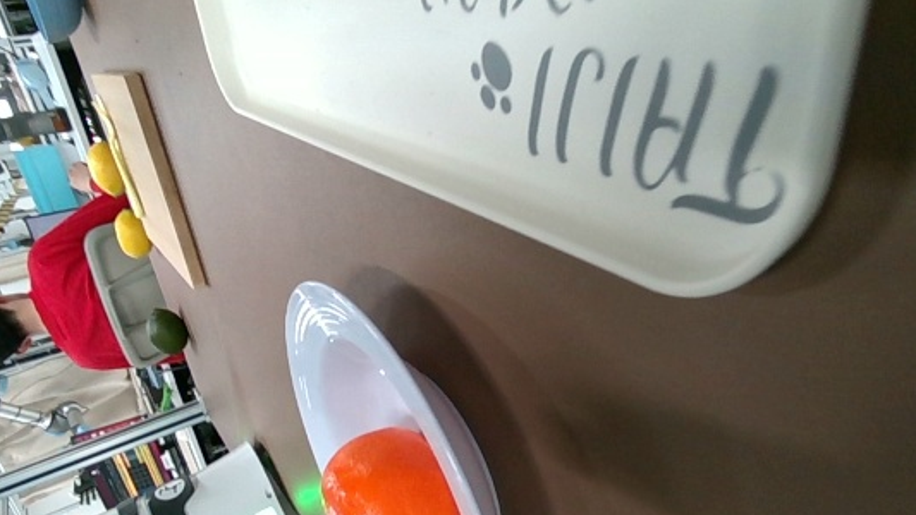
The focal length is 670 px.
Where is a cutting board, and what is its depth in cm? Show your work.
Location: (124, 105)
Endpoints: (114, 73), (177, 271)
Span in the image = √((177 - 114)² + (271 - 73)²) = 208 px
Physical span ≈ 24.0 cm
Depth = focal length × physical span / span in the image = 670 × 24.0 / 208 = 77.3 cm
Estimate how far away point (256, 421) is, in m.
0.830
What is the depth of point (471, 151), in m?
0.214
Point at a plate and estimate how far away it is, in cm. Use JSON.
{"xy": [356, 388], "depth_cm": 35.9}
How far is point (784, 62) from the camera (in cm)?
11.9
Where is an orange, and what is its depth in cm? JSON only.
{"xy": [390, 507], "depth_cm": 28.9}
